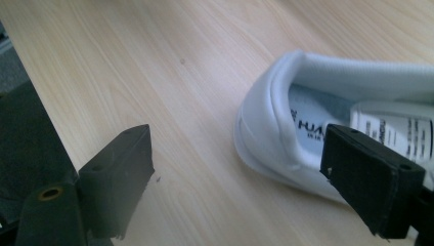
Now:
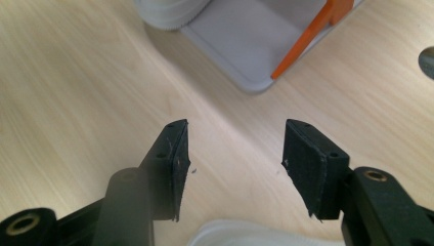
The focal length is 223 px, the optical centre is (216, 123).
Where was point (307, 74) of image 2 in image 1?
out of view
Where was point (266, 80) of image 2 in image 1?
out of view
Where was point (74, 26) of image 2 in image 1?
out of view
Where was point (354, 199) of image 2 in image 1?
on the gripper
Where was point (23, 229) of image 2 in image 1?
on the gripper
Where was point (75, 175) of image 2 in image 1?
[126, 47]
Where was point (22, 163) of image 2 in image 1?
[76, 33]
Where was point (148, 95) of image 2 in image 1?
out of view
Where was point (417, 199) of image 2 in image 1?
out of view
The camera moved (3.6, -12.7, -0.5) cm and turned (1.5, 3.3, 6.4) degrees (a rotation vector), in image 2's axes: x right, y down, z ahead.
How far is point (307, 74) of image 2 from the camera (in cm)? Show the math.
In image 1: out of view, so can't triangulate
Depth by eye ≈ 27.2 cm
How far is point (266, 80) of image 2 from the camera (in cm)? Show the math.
In image 1: out of view, so can't triangulate
Depth by eye ≈ 26.6 cm
